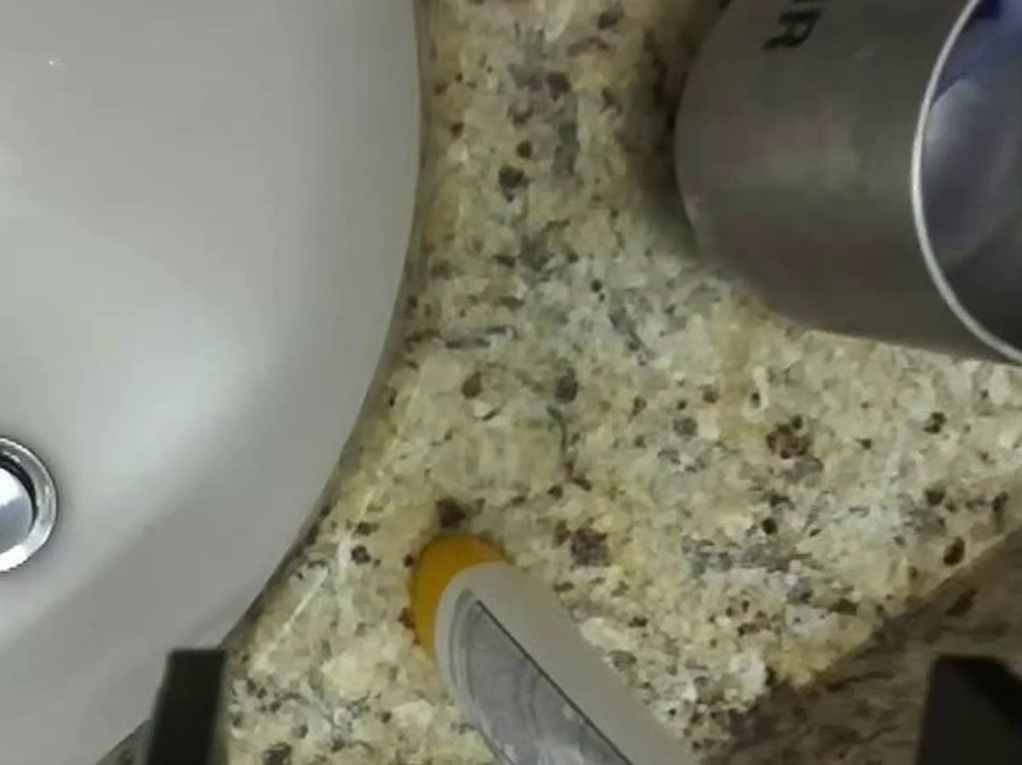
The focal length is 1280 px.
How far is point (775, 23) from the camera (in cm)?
24.4
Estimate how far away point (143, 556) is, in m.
0.324
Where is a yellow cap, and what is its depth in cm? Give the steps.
Position in the image: (456, 553)
Opposite edges: (414, 620), (475, 539)
Apparent size = √((475 - 414)² + (620 - 539)²) = 101 px
Actual size ≈ 2.5 cm
Depth = focal length × actual size / apparent size = 1280 × 2.5 / 101 = 31.7 cm
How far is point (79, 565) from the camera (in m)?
0.322
